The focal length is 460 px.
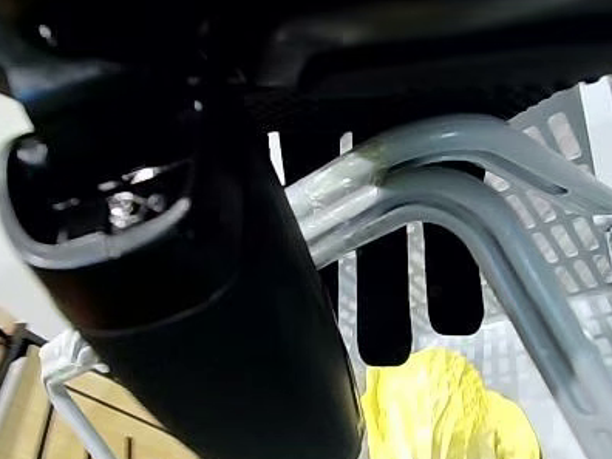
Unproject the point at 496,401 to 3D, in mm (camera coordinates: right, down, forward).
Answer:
(126, 113, 288)

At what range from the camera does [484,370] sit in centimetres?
34.7

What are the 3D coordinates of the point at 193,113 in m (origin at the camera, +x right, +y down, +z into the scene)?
(-0.013, -0.013, 0.056)

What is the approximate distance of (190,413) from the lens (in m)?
0.069

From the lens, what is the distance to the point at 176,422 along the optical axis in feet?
0.231

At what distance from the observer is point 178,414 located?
69mm

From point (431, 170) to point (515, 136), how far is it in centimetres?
1.8

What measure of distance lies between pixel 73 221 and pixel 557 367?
0.314 ft

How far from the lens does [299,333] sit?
6.6 centimetres

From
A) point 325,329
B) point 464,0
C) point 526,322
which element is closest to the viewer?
point 464,0

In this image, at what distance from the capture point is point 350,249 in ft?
0.297

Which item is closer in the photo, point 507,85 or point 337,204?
point 507,85

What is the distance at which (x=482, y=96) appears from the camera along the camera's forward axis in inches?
2.75

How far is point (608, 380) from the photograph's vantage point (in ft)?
0.320

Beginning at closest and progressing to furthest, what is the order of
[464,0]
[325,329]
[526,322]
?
[464,0] → [325,329] → [526,322]

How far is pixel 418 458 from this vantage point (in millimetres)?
260

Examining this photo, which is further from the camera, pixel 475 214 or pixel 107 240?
pixel 475 214

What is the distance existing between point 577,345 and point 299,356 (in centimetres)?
6.7

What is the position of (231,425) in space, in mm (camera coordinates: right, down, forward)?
(-12, 31, 71)

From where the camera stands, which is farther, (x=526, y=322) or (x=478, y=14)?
(x=526, y=322)

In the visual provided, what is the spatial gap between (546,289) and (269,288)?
0.063 metres

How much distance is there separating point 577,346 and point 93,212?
9.6 centimetres
